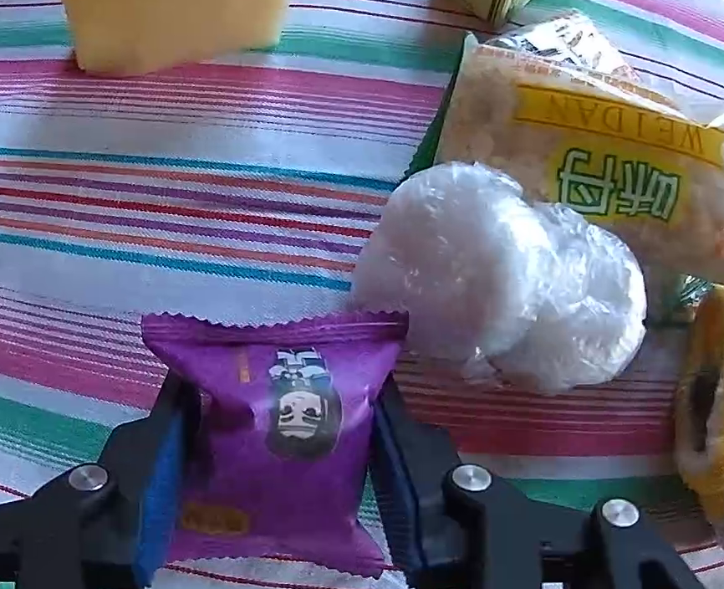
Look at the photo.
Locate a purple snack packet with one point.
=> (279, 432)
